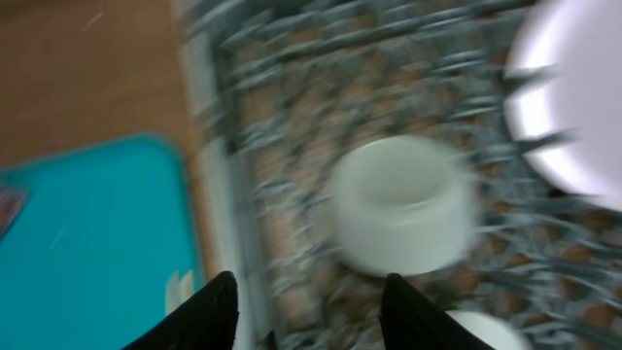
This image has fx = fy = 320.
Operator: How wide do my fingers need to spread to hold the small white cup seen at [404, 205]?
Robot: roughly 96 mm
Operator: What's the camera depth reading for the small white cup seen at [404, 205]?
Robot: roughly 203 mm
